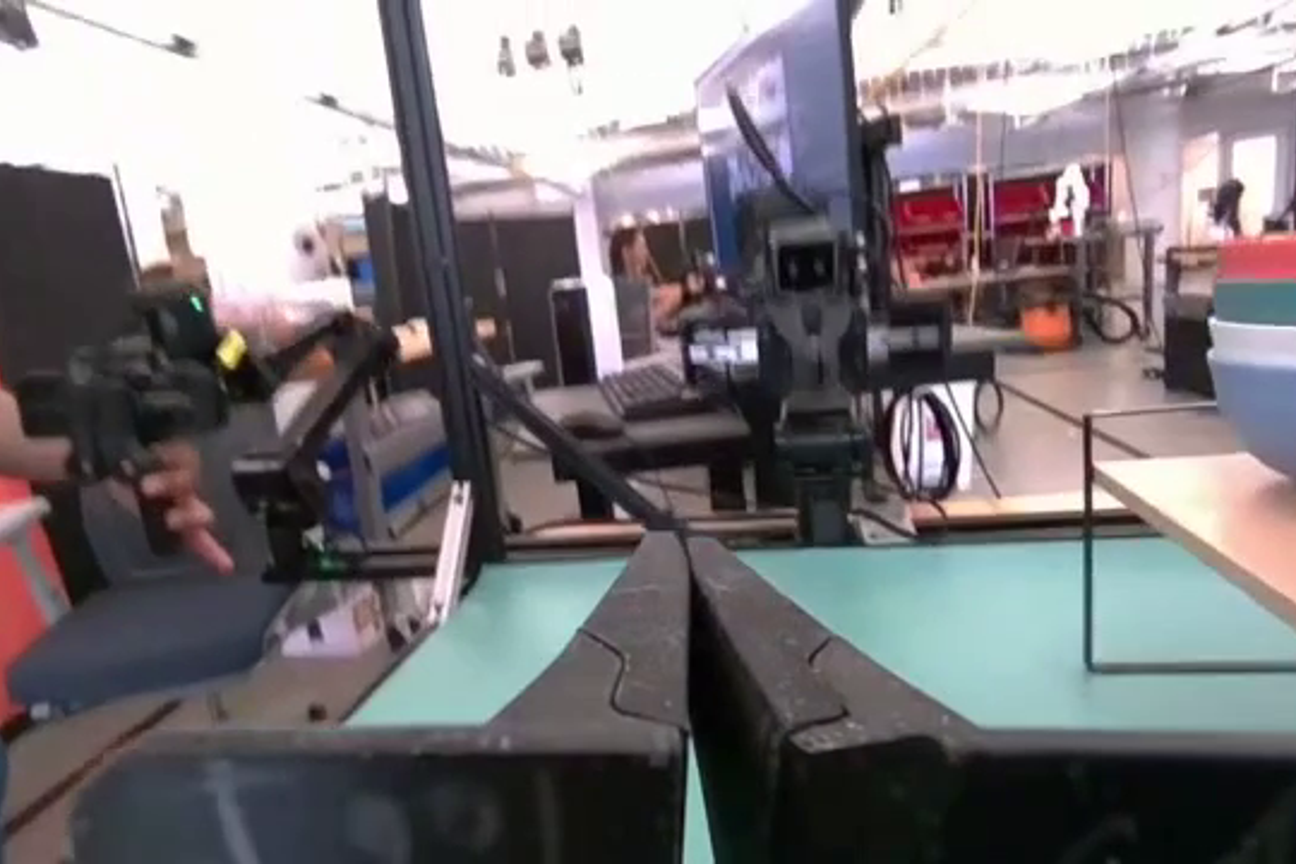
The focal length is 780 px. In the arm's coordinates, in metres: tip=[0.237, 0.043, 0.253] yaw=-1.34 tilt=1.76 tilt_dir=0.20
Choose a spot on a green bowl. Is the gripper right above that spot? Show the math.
Green bowl: at (1270, 301)
Where the gripper would land: below the image
Error right in the image ≈ 0.328 m
Error up in the image ≈ 0.289 m
Image right, in the arm's axes = (cos(yaw), sin(yaw)) = (cos(-1.34), sin(-1.34)) = (0.229, -0.973)
Image up, in the arm's axes = (-sin(yaw), cos(yaw)) = (0.973, 0.229)
Move = error right * image right + error up * image up = 0.328 * (0.229, -0.973) + 0.289 * (0.973, 0.229) = (0.356, -0.253) m
New position = tip + move = (0.237, 0.043) + (0.356, -0.253) = (0.593, -0.210) m
Length of the move = sqrt(0.356^2 + (-0.253)^2) = 0.437 m
Lined up (within 0.02 m)? 0.437 >= 0.02, so no
